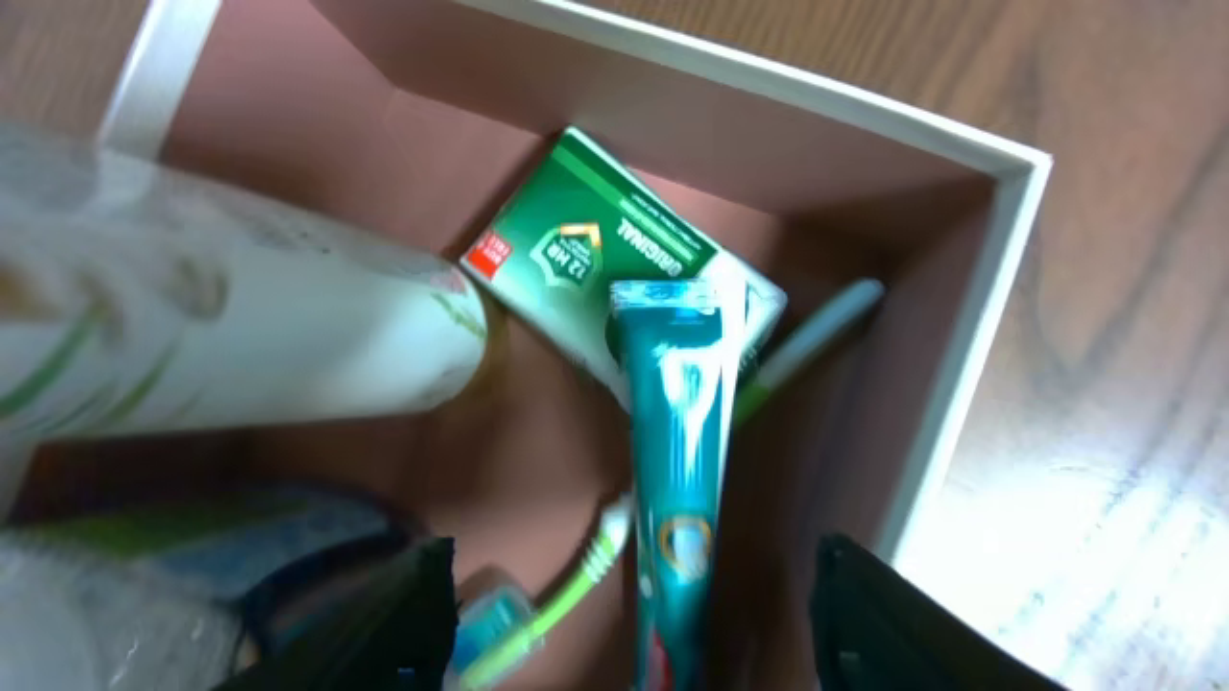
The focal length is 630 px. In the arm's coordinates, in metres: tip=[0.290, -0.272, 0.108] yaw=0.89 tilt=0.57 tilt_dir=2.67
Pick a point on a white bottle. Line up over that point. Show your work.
White bottle: pixel (269, 329)
Spot straight below the gripper: (643, 511)
Error right in the picture ≈ -0.058 m
Error up in the picture ≈ 0.037 m
Picture right, in the arm's axes = (cos(yaw), sin(yaw)) = (cos(0.89), sin(0.89)) = (0.629, 0.777)
Picture up, in the arm's axes = (-sin(yaw), cos(yaw)) = (-0.777, 0.629)
Move = error right × picture right + error up × picture up = -0.058 × (0.629, 0.777) + 0.037 × (-0.777, 0.629) = (-0.065, -0.022) m
Goal = tip + move = (0.290, -0.272) + (-0.065, -0.022) = (0.225, -0.294) m
Length of the move = √((-0.065)² + (-0.022)²) = 0.069 m
Lined up before the move (within 0.02 m)? 0.069 ≥ 0.02, so no
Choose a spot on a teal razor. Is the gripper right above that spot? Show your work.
Teal razor: pixel (676, 442)
Spot straight below the gripper: (643, 511)
Error right in the picture ≈ 0.007 m
Error up in the picture ≈ 0.016 m
Picture right, in the arm's axes = (cos(yaw), sin(yaw)) = (cos(0.89), sin(0.89)) = (0.629, 0.777)
Picture up, in the arm's axes = (-sin(yaw), cos(yaw)) = (-0.777, 0.629)
Move = error right × picture right + error up × picture up = 0.007 × (0.629, 0.777) + 0.016 × (-0.777, 0.629) = (-0.008, 0.016) m
Goal = tip + move = (0.290, -0.272) + (-0.008, 0.016) = (0.282, -0.256) m
Length of the move = √((-0.008)² + 0.016²) = 0.018 m
Lined up (within 0.02 m)? 0.018 < 0.02, so yes
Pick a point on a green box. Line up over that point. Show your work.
Green box: pixel (584, 242)
Spot straight below the gripper: (643, 511)
Error right in the picture ≈ -0.023 m
Error up in the picture ≈ 0.076 m
Picture right, in the arm's axes = (cos(yaw), sin(yaw)) = (cos(0.89), sin(0.89)) = (0.629, 0.777)
Picture up, in the arm's axes = (-sin(yaw), cos(yaw)) = (-0.777, 0.629)
Move = error right × picture right + error up × picture up = -0.023 × (0.629, 0.777) + 0.076 × (-0.777, 0.629) = (-0.074, 0.030) m
Goal = tip + move = (0.290, -0.272) + (-0.074, 0.030) = (0.216, -0.242) m
Length of the move = √((-0.074)² + 0.030²) = 0.080 m
Lined up before the move (within 0.02 m)? 0.080 ≥ 0.02, so no
